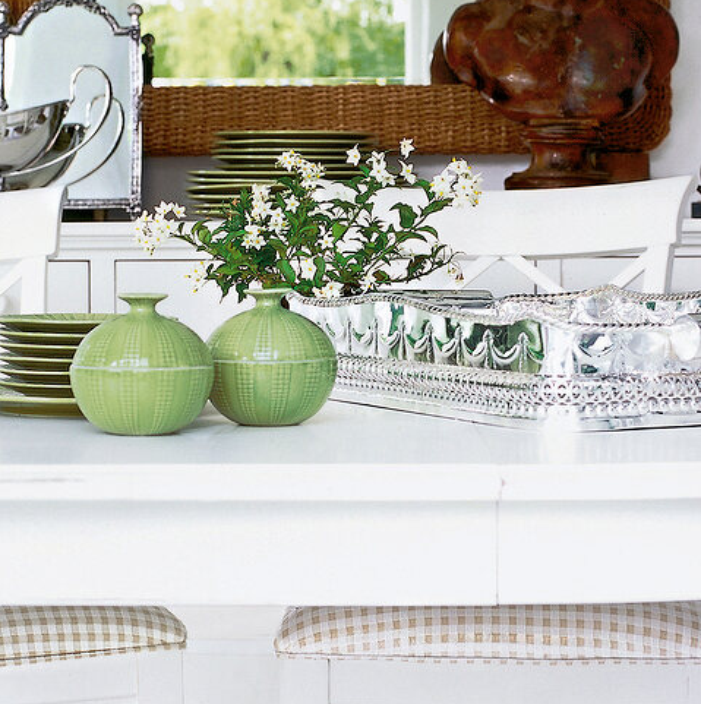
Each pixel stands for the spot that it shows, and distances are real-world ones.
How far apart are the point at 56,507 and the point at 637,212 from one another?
131cm

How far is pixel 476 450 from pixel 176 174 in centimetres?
194

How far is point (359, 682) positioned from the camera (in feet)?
6.01

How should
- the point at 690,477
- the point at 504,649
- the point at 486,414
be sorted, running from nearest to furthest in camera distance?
1. the point at 690,477
2. the point at 486,414
3. the point at 504,649

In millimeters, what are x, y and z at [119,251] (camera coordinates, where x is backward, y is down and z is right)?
(-2780, -166, -380)

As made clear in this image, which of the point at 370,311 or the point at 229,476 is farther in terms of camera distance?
the point at 370,311

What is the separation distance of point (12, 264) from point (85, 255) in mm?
133

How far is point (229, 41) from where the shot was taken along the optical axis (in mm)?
3083

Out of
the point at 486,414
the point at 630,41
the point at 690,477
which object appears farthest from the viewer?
the point at 630,41

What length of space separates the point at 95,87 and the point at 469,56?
66 centimetres

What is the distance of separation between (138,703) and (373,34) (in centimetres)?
158

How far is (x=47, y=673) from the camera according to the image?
1.81 meters

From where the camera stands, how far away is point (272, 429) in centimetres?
142

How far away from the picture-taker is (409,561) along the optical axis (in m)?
1.22

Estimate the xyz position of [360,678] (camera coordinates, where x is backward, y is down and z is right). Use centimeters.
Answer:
(-183, 35, 1)

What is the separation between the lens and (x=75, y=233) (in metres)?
2.74

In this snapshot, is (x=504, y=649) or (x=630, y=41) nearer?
(x=504, y=649)

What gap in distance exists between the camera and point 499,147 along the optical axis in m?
3.11

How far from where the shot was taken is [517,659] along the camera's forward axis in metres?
1.78

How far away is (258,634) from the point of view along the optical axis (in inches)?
120

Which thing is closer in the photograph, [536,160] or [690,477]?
[690,477]

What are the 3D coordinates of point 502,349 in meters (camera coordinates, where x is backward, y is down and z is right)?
(-1.44, 0.00, 0.13)

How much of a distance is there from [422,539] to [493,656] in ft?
1.93
